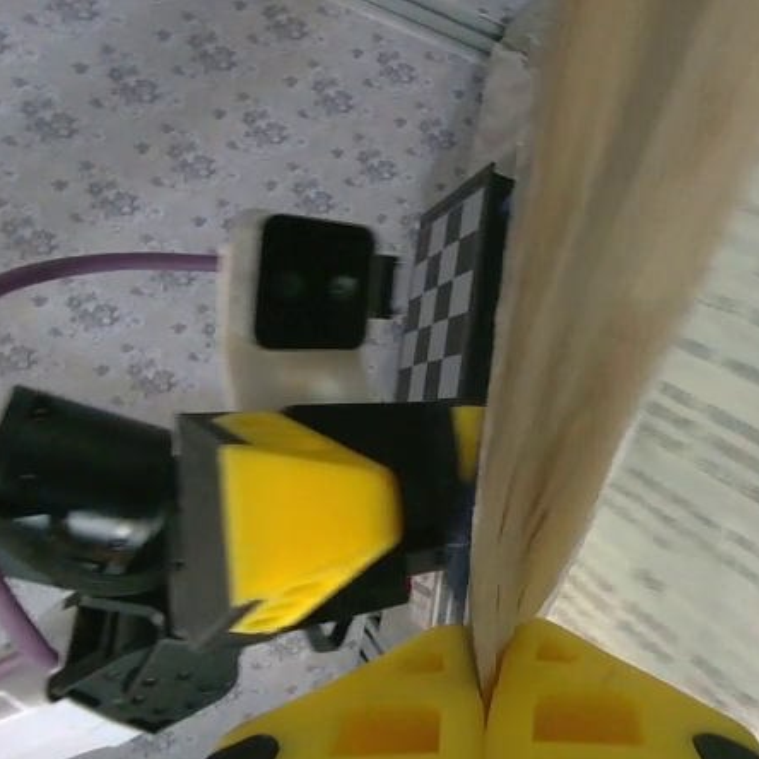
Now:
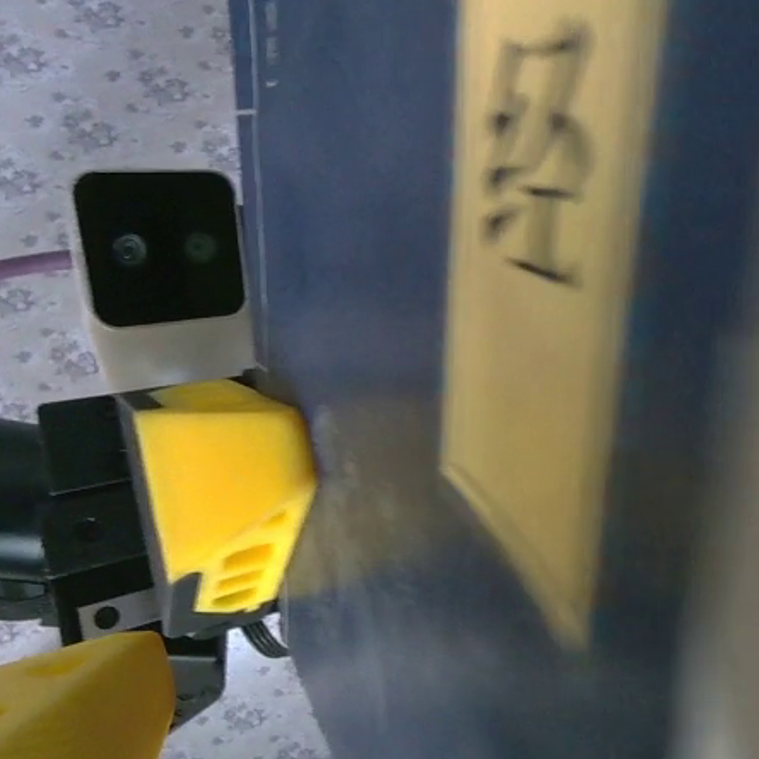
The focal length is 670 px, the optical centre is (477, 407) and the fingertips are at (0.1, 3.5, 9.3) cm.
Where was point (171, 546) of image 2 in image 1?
[244, 573]
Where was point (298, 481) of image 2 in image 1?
[382, 533]
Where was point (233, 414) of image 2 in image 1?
[325, 464]
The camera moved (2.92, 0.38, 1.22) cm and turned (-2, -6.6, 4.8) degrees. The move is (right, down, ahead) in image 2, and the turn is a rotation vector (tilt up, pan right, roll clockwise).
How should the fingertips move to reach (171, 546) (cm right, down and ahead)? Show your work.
In image 1: (244, 573)
Lens distortion: small
Without the rotation = (244, 573) rotated by (2, 6.6, -4.8) degrees = (342, 559)
Disparity in x = 342 - 171 = 171 px
Pixels from centre = 342 - 477 = -135 px
Depth = (focal length * move right - pixels from centre * move ahead) / disparity = (670 * 2.92 - (-135) * 1.22) / 171 = (1956.4 - (-164.7)) / 171 = 2121.1 / 171 = 12.4 cm
Right of the camera = (x - centre x) * depth / focal length = (171 - 477) * 12.4 / 670 = -5.7 cm
Down from the camera = (y - centre y) * depth / focal length = (546 - 407) * 12.4 / 670 = 2.6 cm
From the fingertips = (right, down, depth) - fingertips = (-5.7, 2.6, 12.4) - (0.1, 3.5, 9.3) = (-5.8, -0.9, 3.1) cm
Between the fingers? no
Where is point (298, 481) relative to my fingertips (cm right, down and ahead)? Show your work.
In image 1: (382, 533)
Lens distortion: small
Without the rotation = (382, 533) rotated by (2, 6.6, -4.8) degrees = (470, 512)
Disparity in x = 470 - 298 = 172 px
Pixels from centre = 470 - 477 = -7 px
Depth = (focal length * move right - pixels from centre * move ahead) / disparity = (670 * 2.92 - (-7) * 1.22) / 172 = (1956.4 - (-8.54)) / 172 = 1964.94 / 172 = 11.4 cm
Right of the camera = (x - centre x) * depth / focal length = (298 - 477) * 11.4 / 670 = -3.0 cm
Down from the camera = (y - centre y) * depth / focal length = (481 - 407) * 11.4 / 670 = 1.3 cm
From the fingertips = (right, down, depth) - fingertips = (-3.0, 1.3, 11.4) - (0.1, 3.5, 9.3) = (-3.1, -2.2, 2.1) cm
Between the fingers? no
